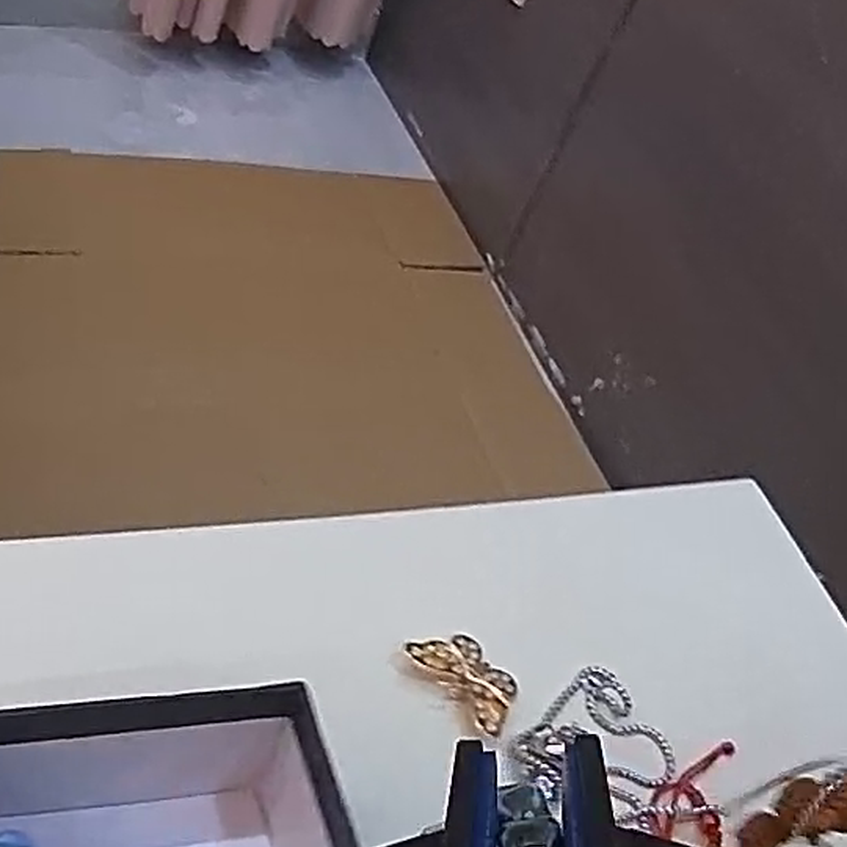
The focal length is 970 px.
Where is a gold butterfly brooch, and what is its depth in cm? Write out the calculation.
Location: (465, 676)
Endpoints: (423, 639), (505, 723)
Apparent size = sqrt((505 - 423)**2 + (723 - 639)**2) = 117 px
Actual size ~ 3.9 cm
Depth = focal length * actual size / apparent size = 970 * 3.9 / 117 = 32.3 cm
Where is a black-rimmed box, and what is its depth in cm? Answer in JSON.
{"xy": [119, 736], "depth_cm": 21.2}
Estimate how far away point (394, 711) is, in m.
0.304
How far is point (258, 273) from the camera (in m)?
1.151
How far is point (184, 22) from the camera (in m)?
1.386
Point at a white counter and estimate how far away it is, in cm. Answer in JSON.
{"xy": [237, 587], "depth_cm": 30.9}
